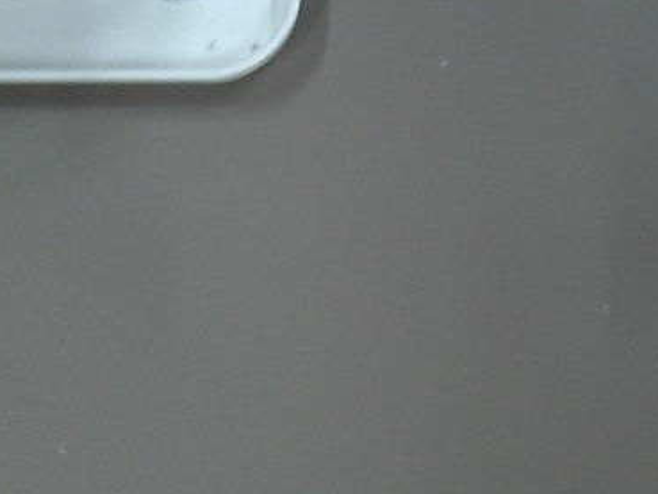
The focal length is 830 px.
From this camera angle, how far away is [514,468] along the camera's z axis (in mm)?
307

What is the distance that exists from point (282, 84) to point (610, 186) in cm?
13.5

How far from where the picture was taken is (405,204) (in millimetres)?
323

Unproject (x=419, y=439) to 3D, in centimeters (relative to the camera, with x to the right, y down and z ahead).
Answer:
(3.5, 7.3, 31.1)

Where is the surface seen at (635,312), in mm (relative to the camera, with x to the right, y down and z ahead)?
(118, 25, 311)

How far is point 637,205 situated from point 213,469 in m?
0.192

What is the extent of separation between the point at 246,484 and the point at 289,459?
1.9 centimetres

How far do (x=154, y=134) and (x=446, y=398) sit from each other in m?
0.154

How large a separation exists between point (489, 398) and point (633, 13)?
16.2 centimetres

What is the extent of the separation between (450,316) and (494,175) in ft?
0.190

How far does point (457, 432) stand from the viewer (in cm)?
31.0

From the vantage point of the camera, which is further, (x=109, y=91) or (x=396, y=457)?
(x=109, y=91)

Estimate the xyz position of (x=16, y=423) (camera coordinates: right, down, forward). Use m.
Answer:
(-0.120, 0.068, 0.323)

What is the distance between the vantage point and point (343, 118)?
1.078 ft

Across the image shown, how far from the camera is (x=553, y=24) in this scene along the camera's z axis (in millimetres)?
327

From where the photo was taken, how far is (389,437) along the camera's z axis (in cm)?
31.2

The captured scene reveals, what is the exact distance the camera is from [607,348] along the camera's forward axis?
31.0 centimetres

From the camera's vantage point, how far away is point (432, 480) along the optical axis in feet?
1.012

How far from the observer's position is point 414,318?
31.7 centimetres
